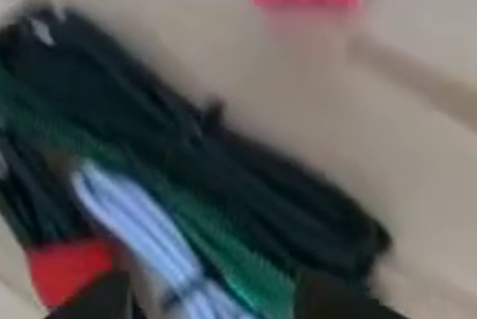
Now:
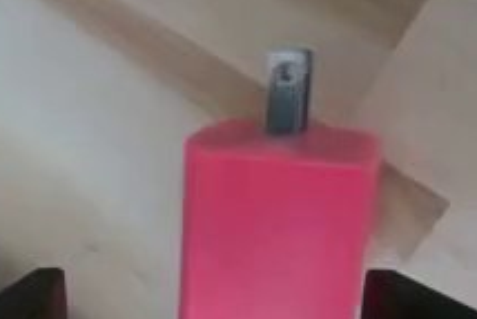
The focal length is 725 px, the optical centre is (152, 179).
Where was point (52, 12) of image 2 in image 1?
out of view
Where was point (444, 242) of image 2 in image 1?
out of view
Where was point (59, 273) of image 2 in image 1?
on the gripper
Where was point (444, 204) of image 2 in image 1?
out of view
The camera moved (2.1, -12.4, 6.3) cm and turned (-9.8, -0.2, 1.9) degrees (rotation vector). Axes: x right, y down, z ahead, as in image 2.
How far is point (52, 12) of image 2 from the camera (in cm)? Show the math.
In image 1: out of view, so can't triangulate
Estimated depth ≈ 16.7 cm
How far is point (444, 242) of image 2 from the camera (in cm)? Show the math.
In image 1: out of view, so can't triangulate
Estimated depth ≈ 14.9 cm
